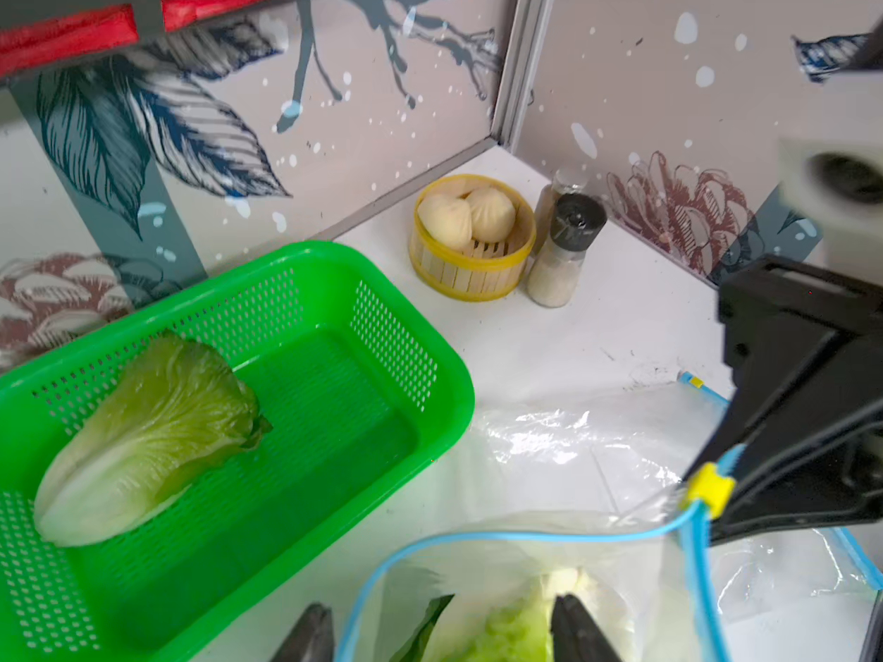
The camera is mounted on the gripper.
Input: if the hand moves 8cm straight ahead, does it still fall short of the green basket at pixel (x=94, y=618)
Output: Yes.
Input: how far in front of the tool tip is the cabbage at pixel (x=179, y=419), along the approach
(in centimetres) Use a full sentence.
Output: Ignoring sideways offset, the cabbage at pixel (x=179, y=419) is ahead of the fingertips along the gripper's axis by 25.9cm.
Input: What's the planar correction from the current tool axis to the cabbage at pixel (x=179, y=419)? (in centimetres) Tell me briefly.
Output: Move 21.0cm to the left and 13.4cm down.
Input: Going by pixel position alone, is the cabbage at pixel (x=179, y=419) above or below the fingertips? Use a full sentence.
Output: The cabbage at pixel (x=179, y=419) appears above the fingertips in the picture.
